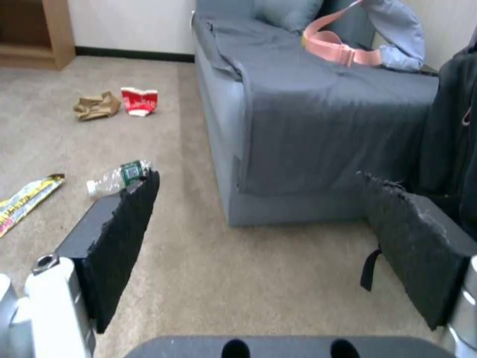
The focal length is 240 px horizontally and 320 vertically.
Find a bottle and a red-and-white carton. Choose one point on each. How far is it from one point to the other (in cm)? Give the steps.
Bottle: at (119, 176), depth ≈ 71.2 cm
Red-and-white carton: at (139, 101), depth ≈ 111.7 cm
Offset in the image plane ≈ 28.8 cm
Depth offset = 111.7 - 71.2 = 40.5 cm
Distance = √(offset in the image plane² + depth offset²) = √(28.8² + 40.5²) = 49.7 cm
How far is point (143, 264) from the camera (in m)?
0.57
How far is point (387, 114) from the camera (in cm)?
57.4
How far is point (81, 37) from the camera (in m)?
1.66
